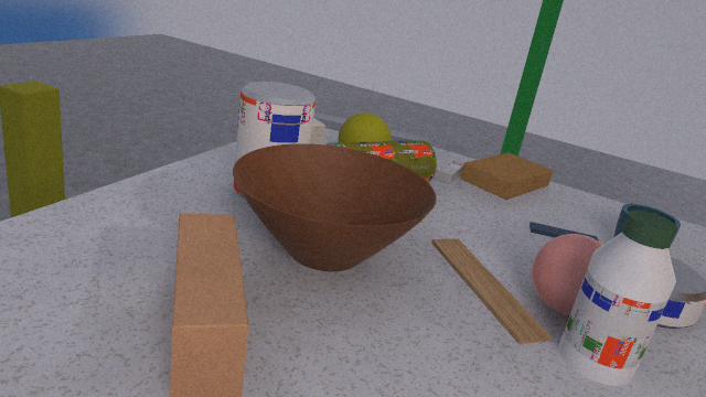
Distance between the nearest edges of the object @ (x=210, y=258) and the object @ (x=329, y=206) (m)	0.015
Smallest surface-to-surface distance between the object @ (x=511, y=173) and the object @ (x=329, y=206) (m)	0.206
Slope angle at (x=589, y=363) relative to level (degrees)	89
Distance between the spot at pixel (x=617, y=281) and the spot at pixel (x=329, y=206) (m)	0.262
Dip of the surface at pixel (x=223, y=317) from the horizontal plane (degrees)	0
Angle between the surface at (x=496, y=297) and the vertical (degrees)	90
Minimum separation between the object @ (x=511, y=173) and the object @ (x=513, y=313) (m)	0.157
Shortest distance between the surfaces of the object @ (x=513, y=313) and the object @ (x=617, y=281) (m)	0.007
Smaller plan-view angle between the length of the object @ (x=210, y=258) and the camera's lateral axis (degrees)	76
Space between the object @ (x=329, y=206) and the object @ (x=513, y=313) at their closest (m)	0.059
